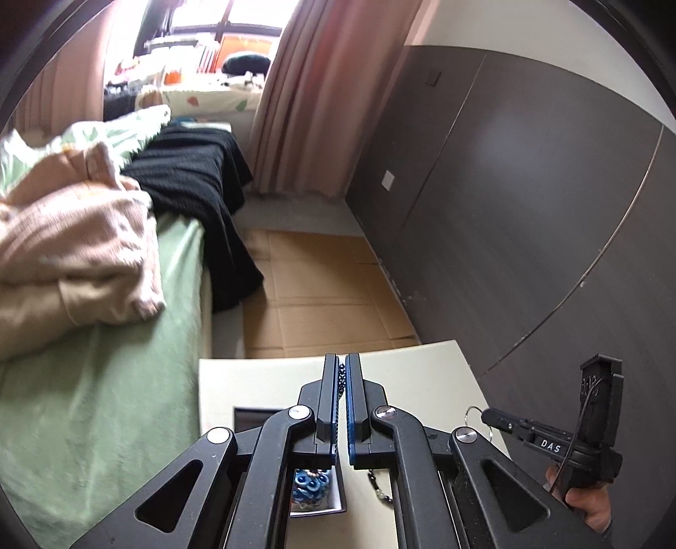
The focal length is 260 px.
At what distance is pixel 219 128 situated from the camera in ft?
2.844

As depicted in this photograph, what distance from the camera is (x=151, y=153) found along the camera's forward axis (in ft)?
2.015

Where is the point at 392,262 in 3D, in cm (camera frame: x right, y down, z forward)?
(25.2, -14.6, 122.6)

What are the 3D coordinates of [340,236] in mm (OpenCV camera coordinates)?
(3, -307, 1393)

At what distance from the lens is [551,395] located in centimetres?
49.5

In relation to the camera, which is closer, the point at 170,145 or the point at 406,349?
the point at 406,349

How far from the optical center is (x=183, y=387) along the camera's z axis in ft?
0.886

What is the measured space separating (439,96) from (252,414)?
126.9 centimetres

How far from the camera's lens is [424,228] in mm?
1018

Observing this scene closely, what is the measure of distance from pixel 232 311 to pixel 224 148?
613 mm

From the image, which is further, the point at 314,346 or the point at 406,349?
the point at 314,346

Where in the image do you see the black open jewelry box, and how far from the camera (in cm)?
(315, 494), 20.3 cm

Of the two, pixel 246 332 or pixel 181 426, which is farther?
pixel 246 332

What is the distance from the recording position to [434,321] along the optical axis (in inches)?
38.03

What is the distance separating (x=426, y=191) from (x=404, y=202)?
148mm

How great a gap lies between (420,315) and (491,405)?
1.570 feet

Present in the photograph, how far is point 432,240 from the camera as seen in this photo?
0.980 m

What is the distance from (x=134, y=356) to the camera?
259mm

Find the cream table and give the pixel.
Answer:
(262, 380)
